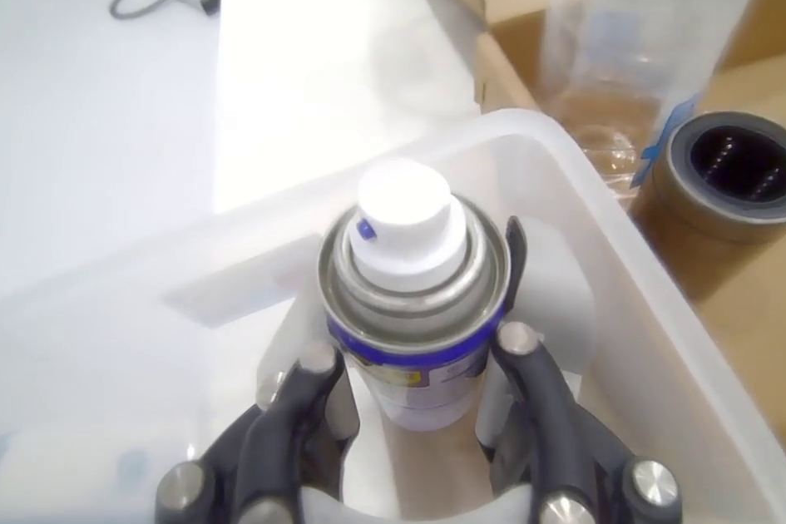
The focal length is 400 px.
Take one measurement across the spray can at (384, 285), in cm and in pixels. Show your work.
Actual span ≈ 4.2 cm
Edge pixels: (319, 263), (497, 325)
Apparent span = √((497 − 319)² + (325 − 263)²) = 188 px
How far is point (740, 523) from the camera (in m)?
0.09
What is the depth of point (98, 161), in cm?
144.4
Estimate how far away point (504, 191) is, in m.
0.14
